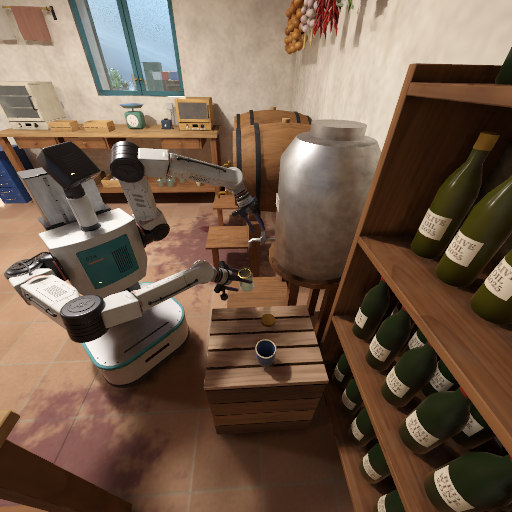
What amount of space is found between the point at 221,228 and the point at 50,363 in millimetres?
1412

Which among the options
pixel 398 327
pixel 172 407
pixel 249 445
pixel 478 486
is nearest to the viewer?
pixel 478 486

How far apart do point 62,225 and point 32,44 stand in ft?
9.875

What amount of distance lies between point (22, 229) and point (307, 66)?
3.392 meters

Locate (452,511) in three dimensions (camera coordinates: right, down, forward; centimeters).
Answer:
(39.9, 51.9, 47.9)

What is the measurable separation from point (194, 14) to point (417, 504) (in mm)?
3693

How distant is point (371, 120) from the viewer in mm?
1176

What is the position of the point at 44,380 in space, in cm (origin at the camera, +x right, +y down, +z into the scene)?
(-117.6, 69.2, 131.1)

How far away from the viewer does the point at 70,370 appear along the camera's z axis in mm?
1358

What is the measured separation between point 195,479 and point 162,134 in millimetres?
2784

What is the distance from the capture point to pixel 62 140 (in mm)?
2563

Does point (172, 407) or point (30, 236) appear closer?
point (172, 407)

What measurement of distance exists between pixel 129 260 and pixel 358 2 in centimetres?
179.5

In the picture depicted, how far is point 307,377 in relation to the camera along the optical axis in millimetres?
860

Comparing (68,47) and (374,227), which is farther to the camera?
(68,47)

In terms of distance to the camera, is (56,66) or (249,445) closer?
(249,445)

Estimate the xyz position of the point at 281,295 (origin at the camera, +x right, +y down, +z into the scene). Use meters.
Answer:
(0.149, 0.230, 1.375)

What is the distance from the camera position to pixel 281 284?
57.01 inches

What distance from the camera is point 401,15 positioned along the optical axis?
944 mm

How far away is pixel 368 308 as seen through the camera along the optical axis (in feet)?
2.489

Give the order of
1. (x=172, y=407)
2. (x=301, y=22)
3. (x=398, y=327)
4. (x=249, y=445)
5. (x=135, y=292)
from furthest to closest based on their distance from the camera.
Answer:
1. (x=301, y=22)
2. (x=172, y=407)
3. (x=249, y=445)
4. (x=135, y=292)
5. (x=398, y=327)

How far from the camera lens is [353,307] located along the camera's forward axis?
2.972 feet

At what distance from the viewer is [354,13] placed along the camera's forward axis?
1.320 metres
